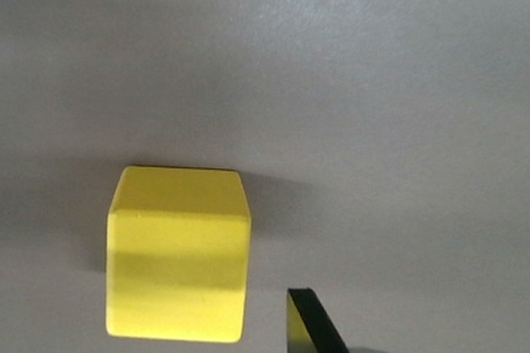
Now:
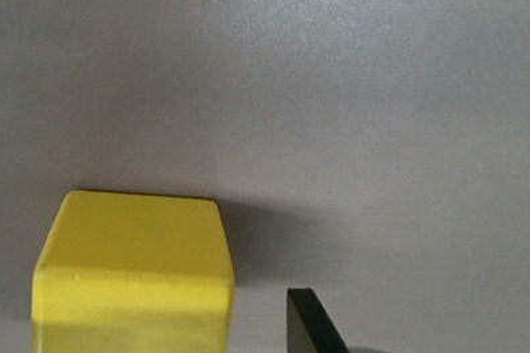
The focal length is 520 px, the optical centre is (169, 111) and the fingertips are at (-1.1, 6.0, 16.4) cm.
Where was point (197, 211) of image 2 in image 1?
[223, 178]
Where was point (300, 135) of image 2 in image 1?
[301, 118]
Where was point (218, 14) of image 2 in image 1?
[234, 28]
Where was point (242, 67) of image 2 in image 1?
[254, 68]
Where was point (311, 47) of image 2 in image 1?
[305, 51]
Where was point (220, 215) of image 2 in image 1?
[241, 181]
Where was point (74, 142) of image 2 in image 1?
[128, 128]
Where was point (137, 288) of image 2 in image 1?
[181, 223]
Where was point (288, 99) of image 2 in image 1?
[290, 91]
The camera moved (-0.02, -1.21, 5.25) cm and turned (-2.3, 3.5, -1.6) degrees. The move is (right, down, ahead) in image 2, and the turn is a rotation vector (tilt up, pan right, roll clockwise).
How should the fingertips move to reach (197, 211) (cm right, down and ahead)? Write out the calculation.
Same point in image 1: (223, 178)
Lens distortion: small
With the camera's turn undone = (223, 178) rotated by (2.3, -3.5, 1.6) degrees = (189, 158)
Parallax in y = 158 - 211 = -53 px
Pixels from centre = 158 - 111 = 47 px
Depth = (focal length × move down - pixels from centre × move ahead) / parallax = (520 × (-1.21) - 47 × 5.25) / (-53) = (-629.2 - 246.75) / (-53) = -875.95 / (-53) = 16.5 cm
Right of the camera = (x - centre x) × depth / focal length = (197 - 169) × 16.5 / 520 = 0.9 cm
Down from the camera = (y - centre y) × depth / focal length = (211 - 111) × 16.5 / 520 = 3.2 cm
From the fingertips = (right, down, depth) - fingertips = (0.9, 3.2, 16.5) - (-1.1, 6.0, 16.4) = (2.0, -2.8, 0.1) cm
Would the fingertips close on that exact spot? no
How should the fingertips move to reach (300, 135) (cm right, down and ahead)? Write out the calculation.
Same point in image 1: (301, 118)
Lens distortion: small
With the camera's turn undone = (301, 118) rotated by (2.3, -3.5, 1.6) degrees = (268, 100)
Parallax in y = 100 - 135 = -35 px
Pixels from centre = 100 - 111 = -11 px
Depth = (focal length × move down - pixels from centre × move ahead) / parallax = (520 × (-1.21) - (-11) × 5.25) / (-35) = (-629.2 - (-57.75)) / (-35) = -571.45 / (-35) = 16.3 cm
Right of the camera = (x - centre x) × depth / focal length = (300 - 169) × 16.3 / 520 = 4.1 cm
Down from the camera = (y - centre y) × depth / focal length = (135 - 111) × 16.3 / 520 = 0.8 cm
From the fingertips = (right, down, depth) - fingertips = (4.1, 0.8, 16.3) - (-1.1, 6.0, 16.4) = (5.2, -5.2, -0.1) cm
Would the fingertips close on that exact spot? no
